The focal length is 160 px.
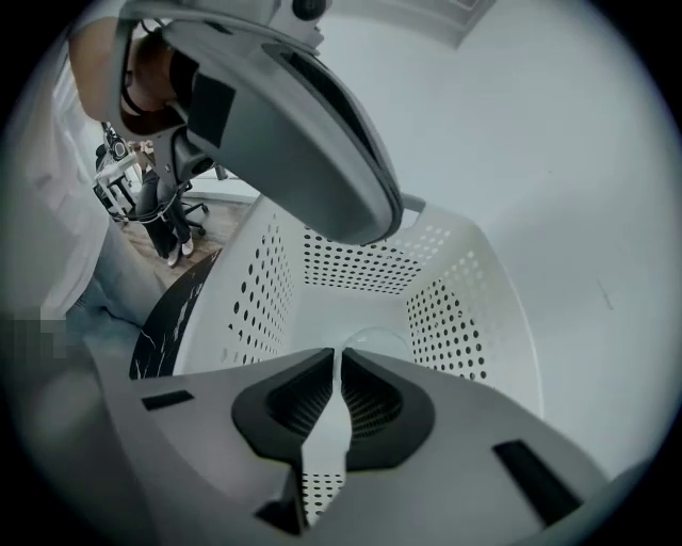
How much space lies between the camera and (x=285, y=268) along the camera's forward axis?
220mm

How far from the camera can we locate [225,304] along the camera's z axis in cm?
9.5

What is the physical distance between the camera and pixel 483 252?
160mm

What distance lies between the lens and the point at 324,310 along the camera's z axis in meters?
0.29

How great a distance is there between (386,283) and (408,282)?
0.04 metres

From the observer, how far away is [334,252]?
9.15 inches

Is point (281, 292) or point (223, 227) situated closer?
point (281, 292)

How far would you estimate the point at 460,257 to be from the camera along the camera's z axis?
0.19m

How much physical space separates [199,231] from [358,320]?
66.75 inches

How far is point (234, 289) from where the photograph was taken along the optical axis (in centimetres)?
10.7

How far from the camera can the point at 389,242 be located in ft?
0.70

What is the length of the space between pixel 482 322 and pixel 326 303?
0.801 ft

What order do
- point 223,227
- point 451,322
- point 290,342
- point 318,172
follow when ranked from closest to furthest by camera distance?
point 318,172 → point 451,322 → point 290,342 → point 223,227

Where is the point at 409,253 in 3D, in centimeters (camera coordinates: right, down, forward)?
(10.0, -2.8, 22.5)

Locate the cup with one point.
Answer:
(377,337)

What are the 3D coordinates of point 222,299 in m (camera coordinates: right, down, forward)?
(-0.079, 0.018, 0.091)

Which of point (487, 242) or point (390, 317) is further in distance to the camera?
point (390, 317)

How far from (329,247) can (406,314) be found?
20.3 cm
